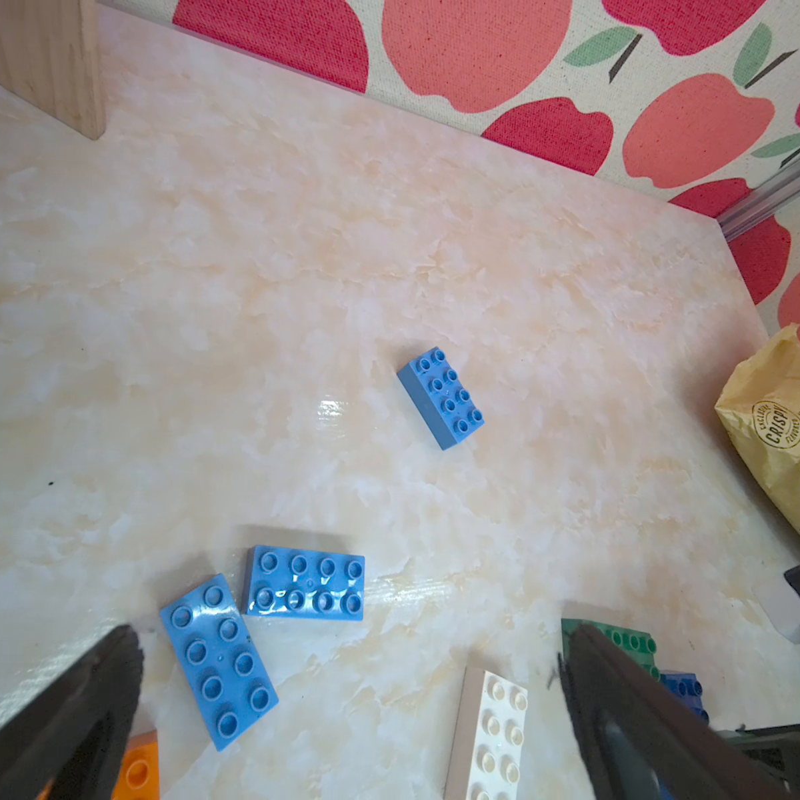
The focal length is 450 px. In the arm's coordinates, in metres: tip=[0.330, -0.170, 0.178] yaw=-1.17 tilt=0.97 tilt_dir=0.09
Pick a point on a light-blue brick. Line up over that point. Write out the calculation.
Light-blue brick: pixel (218, 661)
Spot straight below the gripper: (238, 628)
Offset right in the image: about -0.008 m
Offset up in the image: about -0.013 m
Image right, in the arm's axes = (cos(yaw), sin(yaw)) = (cos(-1.17), sin(-1.17)) = (0.390, -0.921)
Image up, in the arm's axes = (-sin(yaw), cos(yaw)) = (0.921, 0.390)
Move = offset right * image right + offset up * image up = -0.008 * (0.390, -0.921) + (-0.013) * (0.921, 0.390) = (-0.015, 0.002) m
New position = tip + move = (0.330, -0.170) + (-0.015, 0.002) = (0.315, -0.168) m
Length of the move = sqrt((-0.015)^2 + 0.002^2) = 0.015 m
Already lined up (within 0.02 m)? 0.015 < 0.02, so yes
